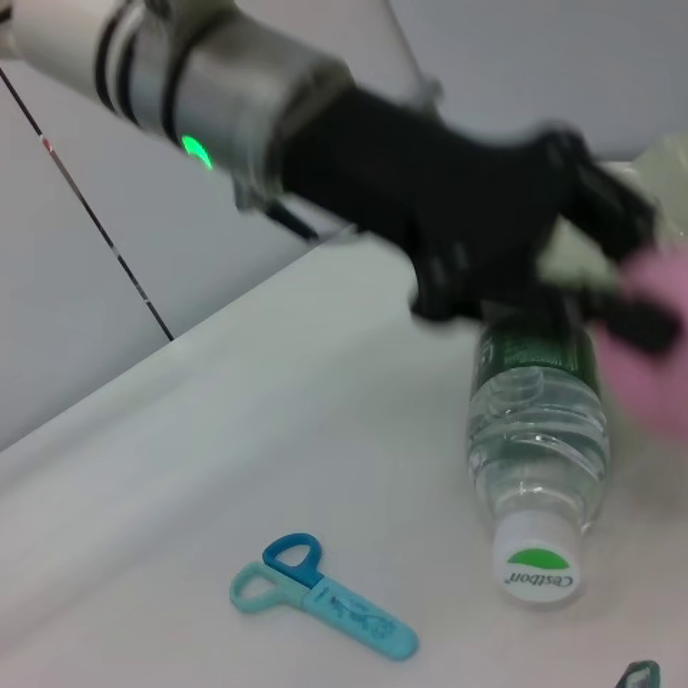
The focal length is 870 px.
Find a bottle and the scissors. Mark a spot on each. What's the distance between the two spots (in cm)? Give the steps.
Bottle: pixel (538, 423), depth: about 35.3 cm
Scissors: pixel (300, 586), depth: about 41.2 cm
Gap across the image: about 12.7 cm
Depth gap = 41.2 - 35.3 = 5.9 cm
Total distance = sqrt(gap across the image^2 + depth gap^2) = sqrt(12.7^2 + 5.9^2) = 14.0 cm
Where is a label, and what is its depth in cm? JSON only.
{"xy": [512, 343], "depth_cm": 40.4}
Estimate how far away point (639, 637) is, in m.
0.309
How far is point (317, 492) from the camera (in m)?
0.491
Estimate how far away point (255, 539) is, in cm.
47.9
